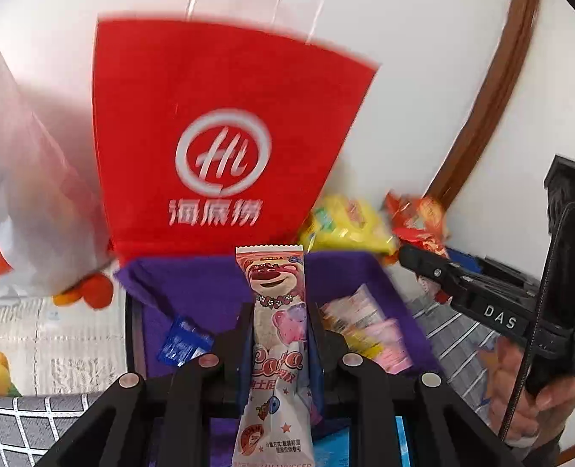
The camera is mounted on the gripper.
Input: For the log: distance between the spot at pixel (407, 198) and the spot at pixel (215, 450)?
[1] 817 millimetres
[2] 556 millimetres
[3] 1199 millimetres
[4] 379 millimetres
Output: [2] 556 millimetres
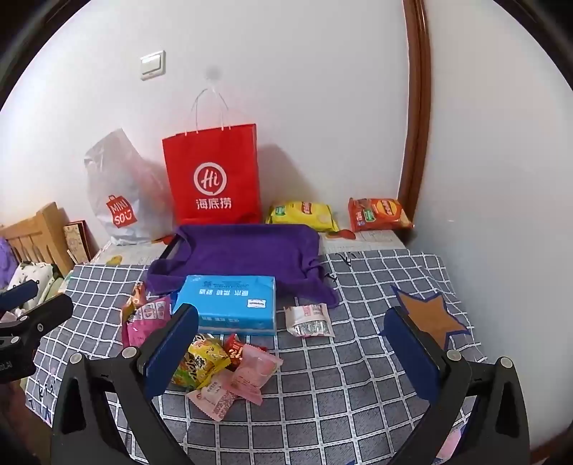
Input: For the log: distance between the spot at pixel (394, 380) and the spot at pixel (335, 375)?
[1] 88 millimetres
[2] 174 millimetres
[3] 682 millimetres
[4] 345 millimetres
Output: [1] 88 millimetres
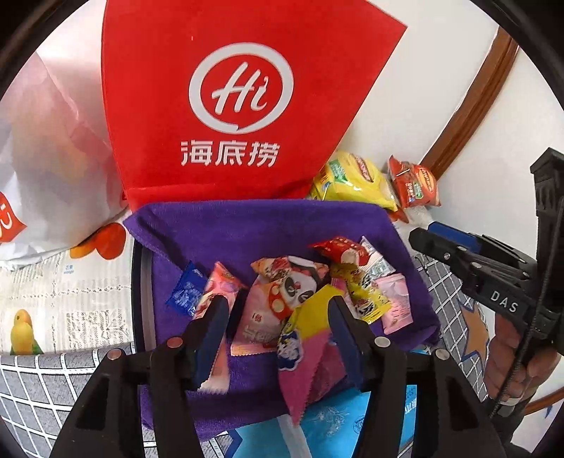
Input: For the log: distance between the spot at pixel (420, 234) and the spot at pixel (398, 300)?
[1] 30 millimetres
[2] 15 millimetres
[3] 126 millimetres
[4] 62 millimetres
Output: [3] 126 millimetres
